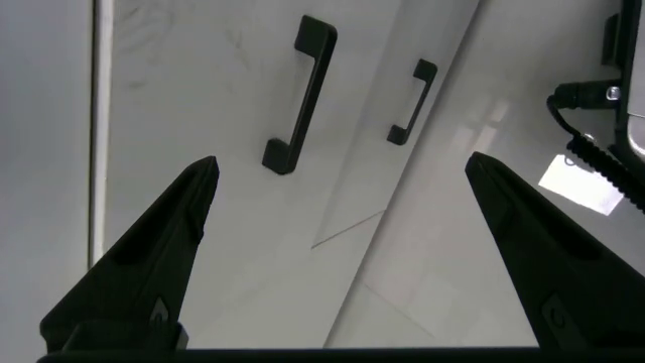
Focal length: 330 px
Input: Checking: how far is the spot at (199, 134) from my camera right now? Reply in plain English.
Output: The spot at (199, 134) is at a depth of 18.7cm.
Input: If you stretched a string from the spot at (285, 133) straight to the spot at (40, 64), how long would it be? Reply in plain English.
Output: The estimated distance from the spot at (40, 64) to the spot at (285, 133) is 14.1cm.
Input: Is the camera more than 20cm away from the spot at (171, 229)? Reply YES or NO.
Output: NO
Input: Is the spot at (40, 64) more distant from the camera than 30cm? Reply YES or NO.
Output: NO
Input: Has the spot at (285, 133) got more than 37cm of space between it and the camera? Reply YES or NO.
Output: NO
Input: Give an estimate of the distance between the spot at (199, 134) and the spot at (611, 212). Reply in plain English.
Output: distance from the spot at (199, 134) to the spot at (611, 212) is roughly 54.9cm
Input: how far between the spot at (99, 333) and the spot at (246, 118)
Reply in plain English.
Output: From the spot at (99, 333) to the spot at (246, 118) it is 16.3cm.
